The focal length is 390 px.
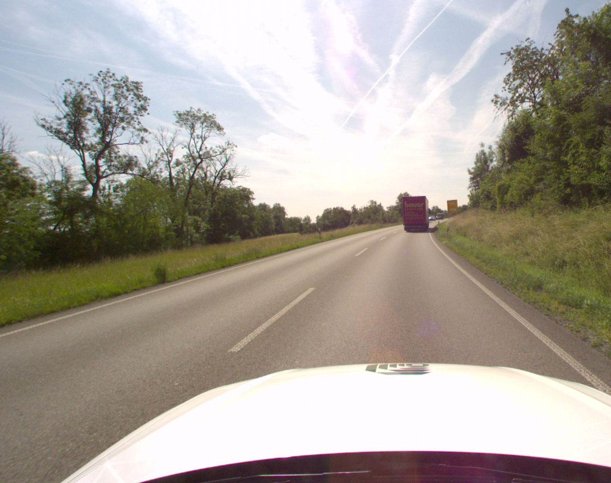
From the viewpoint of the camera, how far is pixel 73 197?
39.3 meters

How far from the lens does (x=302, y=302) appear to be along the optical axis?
7364 millimetres

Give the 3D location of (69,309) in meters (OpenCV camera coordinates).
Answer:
(-4.26, 1.23, 8.57)

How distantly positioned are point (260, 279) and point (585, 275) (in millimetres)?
8114

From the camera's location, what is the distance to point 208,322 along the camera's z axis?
641 cm

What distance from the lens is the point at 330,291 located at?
27.2 feet

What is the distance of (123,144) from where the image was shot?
45.5 meters

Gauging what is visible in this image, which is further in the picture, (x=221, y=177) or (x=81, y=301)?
(x=221, y=177)

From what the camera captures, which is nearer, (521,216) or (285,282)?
(285,282)

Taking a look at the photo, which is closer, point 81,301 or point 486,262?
point 81,301

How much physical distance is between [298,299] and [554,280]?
543cm

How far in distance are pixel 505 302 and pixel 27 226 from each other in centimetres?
3669

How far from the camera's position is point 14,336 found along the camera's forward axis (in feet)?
22.1

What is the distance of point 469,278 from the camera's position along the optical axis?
919cm

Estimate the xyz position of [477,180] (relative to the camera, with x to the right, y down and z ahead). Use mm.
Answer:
(18087, -6219, 37574)

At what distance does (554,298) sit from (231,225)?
60130mm

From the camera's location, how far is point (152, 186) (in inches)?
1935

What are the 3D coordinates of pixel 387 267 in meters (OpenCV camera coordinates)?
(2.63, 0.82, 11.92)

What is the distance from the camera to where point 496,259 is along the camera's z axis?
1171 cm

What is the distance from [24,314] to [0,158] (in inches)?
1069

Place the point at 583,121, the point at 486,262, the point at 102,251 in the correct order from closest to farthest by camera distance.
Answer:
the point at 486,262
the point at 583,121
the point at 102,251

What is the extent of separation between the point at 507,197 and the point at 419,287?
1913 centimetres

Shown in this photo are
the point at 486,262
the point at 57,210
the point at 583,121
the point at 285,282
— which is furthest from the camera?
the point at 57,210
